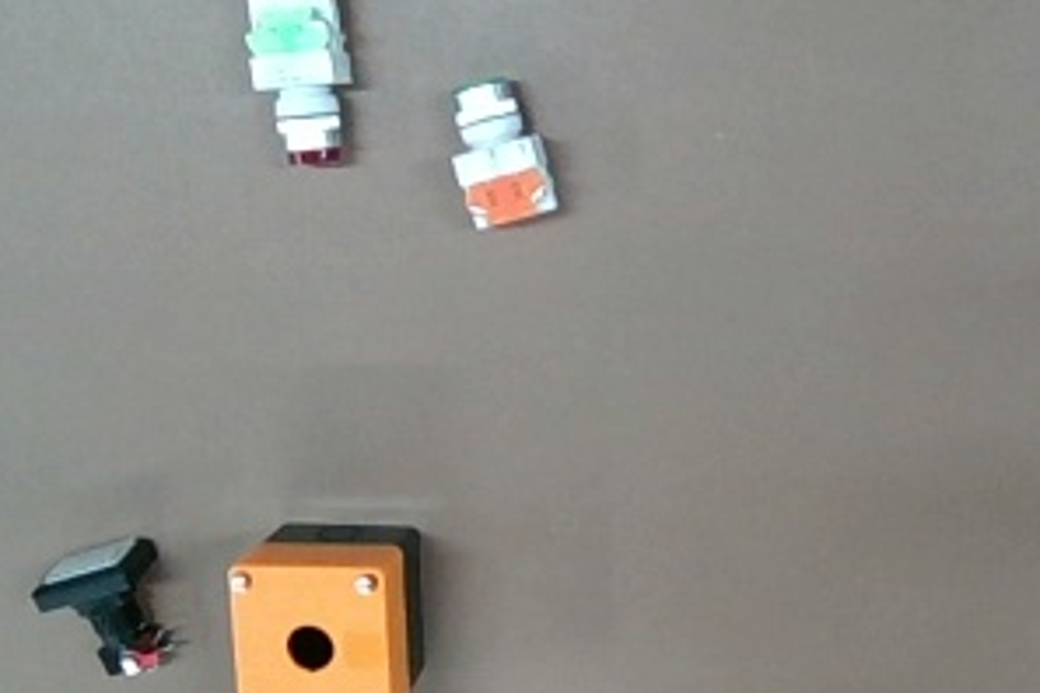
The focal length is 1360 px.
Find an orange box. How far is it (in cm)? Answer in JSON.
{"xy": [323, 603], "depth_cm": 60.7}
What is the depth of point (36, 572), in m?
0.68
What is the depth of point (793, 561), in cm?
65.6
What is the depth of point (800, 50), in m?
0.61
